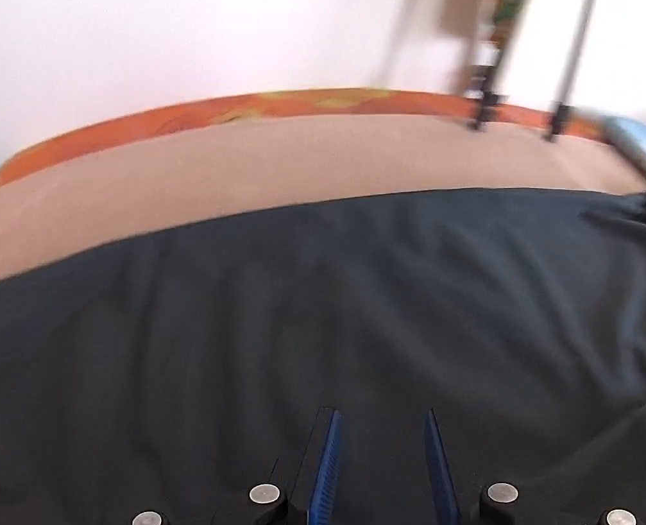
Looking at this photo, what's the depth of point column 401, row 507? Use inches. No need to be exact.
5 inches
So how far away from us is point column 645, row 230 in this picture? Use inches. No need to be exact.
11 inches
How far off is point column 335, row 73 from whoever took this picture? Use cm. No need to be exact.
43 centimetres
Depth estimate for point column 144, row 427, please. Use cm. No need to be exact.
15 centimetres
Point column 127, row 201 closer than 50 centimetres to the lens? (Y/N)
Y
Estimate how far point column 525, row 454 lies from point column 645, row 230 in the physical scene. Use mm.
270 millimetres
